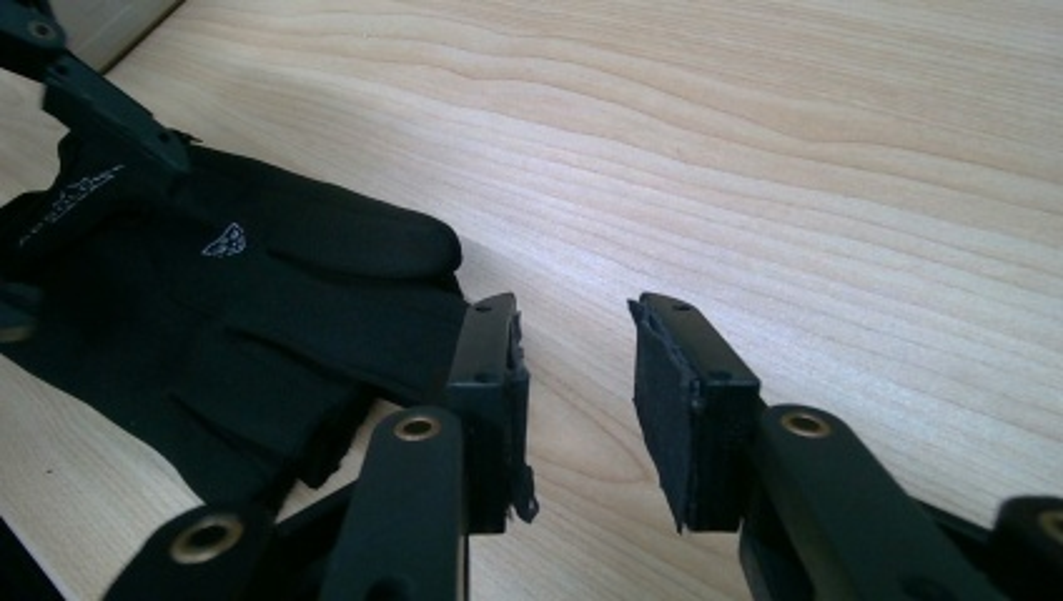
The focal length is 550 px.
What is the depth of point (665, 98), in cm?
20.0
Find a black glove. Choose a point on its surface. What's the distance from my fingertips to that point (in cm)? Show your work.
Where the fingertips would meet: at (573, 332), depth ~ 11.2 cm
Black glove: at (251, 306), depth ~ 18.2 cm
Forward = object depth - fingertip depth = 18.2 - 11.2 = 7.0 cm
Right of the fingertips ~ -10.2 cm
Down from the fingertips ~ -0.4 cm
Total distance = sqrt(forward**2 + right**2 + down**2) = sqrt(7.0**2 + (-10.2)**2 + (-0.4)**2) = 12.4 cm
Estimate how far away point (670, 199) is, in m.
0.18
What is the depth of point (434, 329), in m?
0.17
